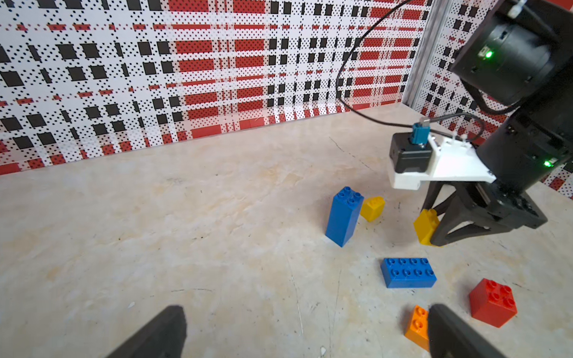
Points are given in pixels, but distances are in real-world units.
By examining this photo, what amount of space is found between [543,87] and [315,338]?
315 millimetres

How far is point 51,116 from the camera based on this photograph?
1.530 feet

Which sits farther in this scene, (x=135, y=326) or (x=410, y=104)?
(x=410, y=104)

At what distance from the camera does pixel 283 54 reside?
60.0 centimetres

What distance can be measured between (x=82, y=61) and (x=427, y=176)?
54.8 centimetres

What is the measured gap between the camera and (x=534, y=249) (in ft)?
1.263

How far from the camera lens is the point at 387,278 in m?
0.328

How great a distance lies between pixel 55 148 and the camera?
0.498m

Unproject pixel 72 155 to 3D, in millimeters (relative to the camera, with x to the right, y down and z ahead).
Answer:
(-410, -42, 518)

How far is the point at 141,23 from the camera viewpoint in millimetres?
447

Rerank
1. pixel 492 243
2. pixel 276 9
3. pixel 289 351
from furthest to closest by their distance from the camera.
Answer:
pixel 276 9, pixel 492 243, pixel 289 351

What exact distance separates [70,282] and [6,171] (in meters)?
0.311

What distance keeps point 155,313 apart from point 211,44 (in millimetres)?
453

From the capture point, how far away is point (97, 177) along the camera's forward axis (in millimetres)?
457

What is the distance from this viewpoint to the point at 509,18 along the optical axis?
0.601ft

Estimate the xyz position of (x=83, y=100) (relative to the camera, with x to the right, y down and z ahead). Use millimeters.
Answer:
(-359, -131, 475)

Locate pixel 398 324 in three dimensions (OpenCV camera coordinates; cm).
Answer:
(13.4, 16.2, 29.4)

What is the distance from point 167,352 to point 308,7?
636 millimetres

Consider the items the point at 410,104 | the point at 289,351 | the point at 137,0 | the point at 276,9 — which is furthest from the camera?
the point at 410,104

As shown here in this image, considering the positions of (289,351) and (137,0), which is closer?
(289,351)

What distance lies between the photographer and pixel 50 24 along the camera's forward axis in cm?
39.9

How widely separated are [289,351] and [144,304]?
0.172 meters
